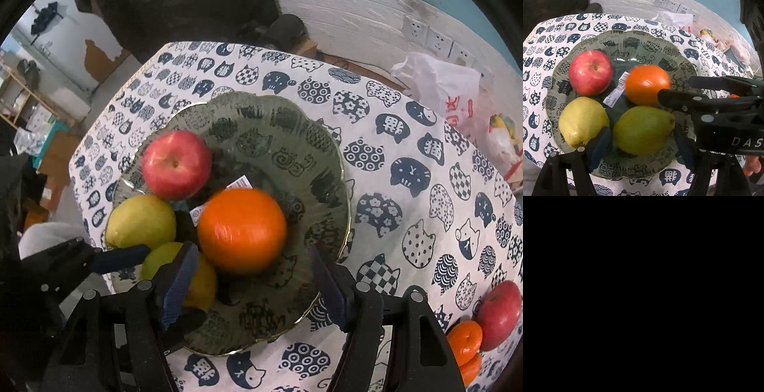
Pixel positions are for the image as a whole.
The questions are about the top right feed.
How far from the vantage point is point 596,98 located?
0.567ft

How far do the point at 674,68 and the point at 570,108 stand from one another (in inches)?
7.56

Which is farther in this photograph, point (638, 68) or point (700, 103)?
point (638, 68)

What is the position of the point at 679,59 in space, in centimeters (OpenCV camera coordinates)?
(6.5, -6.9, 17.7)

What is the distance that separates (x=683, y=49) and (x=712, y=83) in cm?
14.6

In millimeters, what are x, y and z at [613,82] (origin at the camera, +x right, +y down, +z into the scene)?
(-55, -28, 189)

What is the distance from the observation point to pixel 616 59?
0.21 metres

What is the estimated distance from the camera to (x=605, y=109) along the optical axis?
0.17 meters

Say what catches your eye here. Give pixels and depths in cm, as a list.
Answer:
- matte green pear (642, 130): 9.5 cm

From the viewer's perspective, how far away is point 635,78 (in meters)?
0.14

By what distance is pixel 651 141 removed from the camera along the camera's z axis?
0.10m

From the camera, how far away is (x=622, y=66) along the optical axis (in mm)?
204

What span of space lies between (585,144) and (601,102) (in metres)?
0.09

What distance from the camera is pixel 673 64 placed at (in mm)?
198

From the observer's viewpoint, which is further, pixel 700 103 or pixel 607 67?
pixel 607 67

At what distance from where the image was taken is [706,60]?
0.24 metres

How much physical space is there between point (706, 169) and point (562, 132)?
0.463ft

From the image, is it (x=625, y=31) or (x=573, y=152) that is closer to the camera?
(x=573, y=152)
